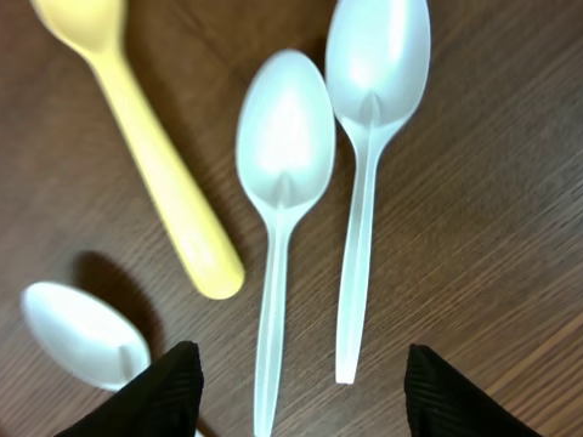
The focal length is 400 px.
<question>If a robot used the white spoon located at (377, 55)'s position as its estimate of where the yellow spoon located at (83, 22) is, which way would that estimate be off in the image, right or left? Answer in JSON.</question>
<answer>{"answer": "right"}</answer>
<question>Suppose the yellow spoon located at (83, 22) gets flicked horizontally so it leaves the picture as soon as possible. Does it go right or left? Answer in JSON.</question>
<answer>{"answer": "left"}</answer>
